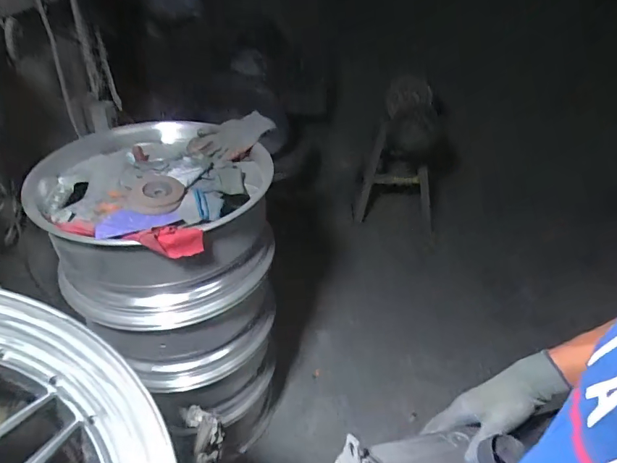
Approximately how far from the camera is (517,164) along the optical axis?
1.723 metres

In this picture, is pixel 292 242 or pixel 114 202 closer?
pixel 114 202

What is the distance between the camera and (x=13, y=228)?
36.59 inches

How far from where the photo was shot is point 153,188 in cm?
80.1

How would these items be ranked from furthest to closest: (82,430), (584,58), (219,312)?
1. (584,58)
2. (219,312)
3. (82,430)

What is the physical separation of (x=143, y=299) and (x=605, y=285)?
5.777ft

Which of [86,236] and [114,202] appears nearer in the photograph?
[86,236]

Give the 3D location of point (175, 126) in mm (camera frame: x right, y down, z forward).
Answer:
(-322, -253, 1008)

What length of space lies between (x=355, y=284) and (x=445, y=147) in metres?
0.742

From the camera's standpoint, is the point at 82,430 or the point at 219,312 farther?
the point at 219,312

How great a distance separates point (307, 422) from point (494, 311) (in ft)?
3.433

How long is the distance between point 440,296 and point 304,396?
0.908 meters

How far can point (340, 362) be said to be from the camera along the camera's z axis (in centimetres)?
149.8

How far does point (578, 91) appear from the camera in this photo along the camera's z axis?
140.4 cm

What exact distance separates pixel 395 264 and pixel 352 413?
81.7 cm

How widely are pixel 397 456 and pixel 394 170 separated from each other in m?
1.454

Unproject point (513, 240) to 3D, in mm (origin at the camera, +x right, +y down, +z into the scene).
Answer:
(940, 41, 1905)

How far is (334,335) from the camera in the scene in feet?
5.430

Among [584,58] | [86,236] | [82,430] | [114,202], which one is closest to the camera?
[82,430]

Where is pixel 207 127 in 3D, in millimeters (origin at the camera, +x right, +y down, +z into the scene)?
(-242, -249, 997)

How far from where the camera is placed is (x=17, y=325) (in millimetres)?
479

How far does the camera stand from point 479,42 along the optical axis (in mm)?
1094

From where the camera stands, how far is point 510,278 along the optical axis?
74.72 inches
